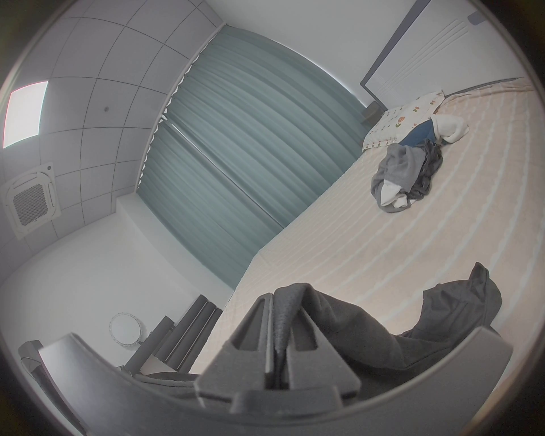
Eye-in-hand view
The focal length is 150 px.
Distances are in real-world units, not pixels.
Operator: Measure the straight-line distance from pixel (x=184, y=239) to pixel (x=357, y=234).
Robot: ~2718 millimetres
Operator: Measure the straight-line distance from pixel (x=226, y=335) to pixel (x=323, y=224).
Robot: ~786 millimetres
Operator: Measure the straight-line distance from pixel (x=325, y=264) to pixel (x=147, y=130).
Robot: ~2912 millimetres
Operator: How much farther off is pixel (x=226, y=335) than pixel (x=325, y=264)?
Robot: ~104 millimetres
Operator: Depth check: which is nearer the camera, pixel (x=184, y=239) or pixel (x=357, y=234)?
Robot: Pixel (x=357, y=234)
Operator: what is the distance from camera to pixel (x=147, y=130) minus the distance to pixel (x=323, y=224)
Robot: ~871 millimetres
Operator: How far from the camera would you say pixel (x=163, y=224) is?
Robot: ~2427 millimetres
